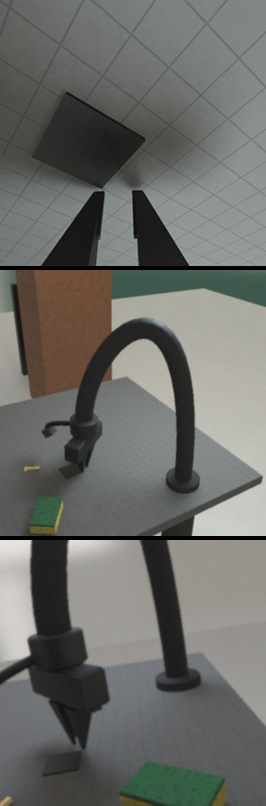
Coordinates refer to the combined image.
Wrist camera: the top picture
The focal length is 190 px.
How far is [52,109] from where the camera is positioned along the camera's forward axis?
0.10 meters

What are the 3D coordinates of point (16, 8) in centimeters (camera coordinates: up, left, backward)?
(4.8, 4.5, -7.1)

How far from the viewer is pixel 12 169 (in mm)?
117

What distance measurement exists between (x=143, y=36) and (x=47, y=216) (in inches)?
5.65

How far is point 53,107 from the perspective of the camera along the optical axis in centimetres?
9.4

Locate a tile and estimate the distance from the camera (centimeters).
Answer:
(86, 142), 10.3 centimeters

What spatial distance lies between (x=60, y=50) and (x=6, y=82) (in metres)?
0.03

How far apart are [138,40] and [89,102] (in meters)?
0.04

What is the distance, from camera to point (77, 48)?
0.261 feet

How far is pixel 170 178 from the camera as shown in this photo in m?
0.12

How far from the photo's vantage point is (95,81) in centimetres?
8.7

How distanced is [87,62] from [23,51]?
28 millimetres

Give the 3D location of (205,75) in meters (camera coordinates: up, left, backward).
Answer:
(0.027, -0.033, -0.087)

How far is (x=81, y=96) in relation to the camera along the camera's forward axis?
0.09 metres

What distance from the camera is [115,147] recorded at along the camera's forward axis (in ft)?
0.34
